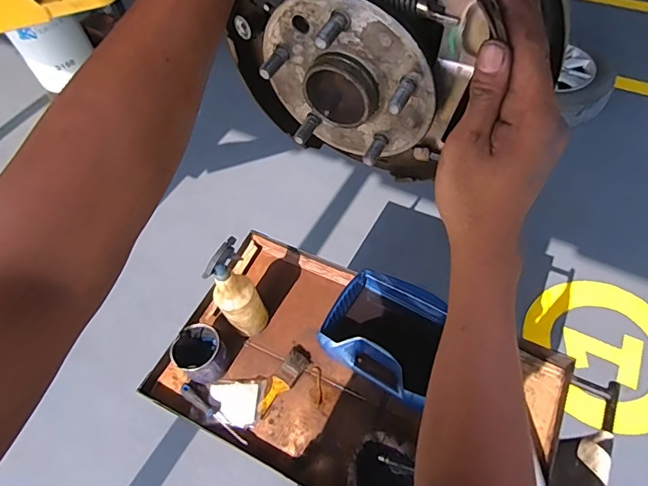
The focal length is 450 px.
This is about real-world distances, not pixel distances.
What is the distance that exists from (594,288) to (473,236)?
182.2 cm

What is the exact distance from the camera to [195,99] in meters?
0.296

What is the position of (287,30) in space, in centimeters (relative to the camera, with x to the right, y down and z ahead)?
(-2.8, -16.4, 34.3)

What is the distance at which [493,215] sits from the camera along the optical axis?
286 mm

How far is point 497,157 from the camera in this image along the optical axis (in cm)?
27.4

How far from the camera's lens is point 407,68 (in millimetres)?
321

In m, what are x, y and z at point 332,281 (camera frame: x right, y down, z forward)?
(0.021, 0.093, 1.113)

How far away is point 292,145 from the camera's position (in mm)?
2346

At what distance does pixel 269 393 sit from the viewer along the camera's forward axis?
3.184 feet

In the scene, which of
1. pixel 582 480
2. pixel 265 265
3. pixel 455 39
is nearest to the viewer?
pixel 455 39

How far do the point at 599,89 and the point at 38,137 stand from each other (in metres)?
2.666

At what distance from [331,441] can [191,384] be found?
32.5cm

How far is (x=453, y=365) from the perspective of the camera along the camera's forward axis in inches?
12.97

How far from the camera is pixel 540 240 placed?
6.626 ft

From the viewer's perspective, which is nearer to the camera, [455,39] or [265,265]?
[455,39]

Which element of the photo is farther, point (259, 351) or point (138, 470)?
point (138, 470)

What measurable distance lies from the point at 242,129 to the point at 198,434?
5.022 ft

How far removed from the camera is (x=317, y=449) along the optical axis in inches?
36.06

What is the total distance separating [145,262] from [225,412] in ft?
4.880

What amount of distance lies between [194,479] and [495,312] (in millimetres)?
1668

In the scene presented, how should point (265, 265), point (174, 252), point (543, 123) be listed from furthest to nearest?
point (174, 252), point (265, 265), point (543, 123)

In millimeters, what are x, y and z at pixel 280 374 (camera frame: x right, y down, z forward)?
(-94, 283, 988)
